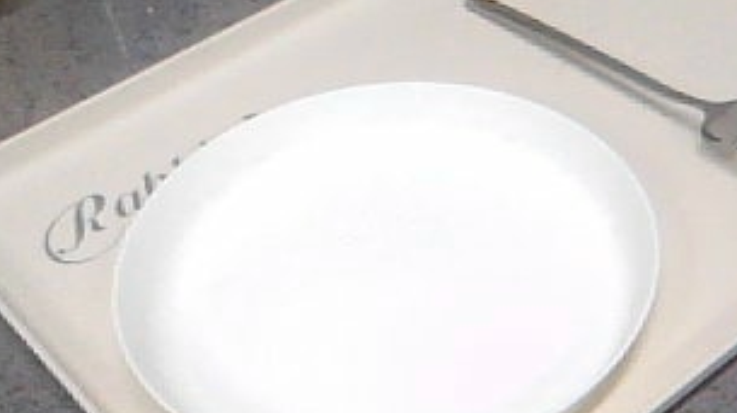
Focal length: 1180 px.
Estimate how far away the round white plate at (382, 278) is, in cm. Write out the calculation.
Physical span ≈ 18.1 cm
Edge pixels: (117, 281), (656, 281)
Span in the image = 656 - 117 = 539 px
Distance = focal length * physical span / span in the image = 1180 * 18.1 / 539 = 39.6 cm
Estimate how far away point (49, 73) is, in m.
0.52
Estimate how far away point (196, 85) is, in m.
0.50
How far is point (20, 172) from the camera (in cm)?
46.7
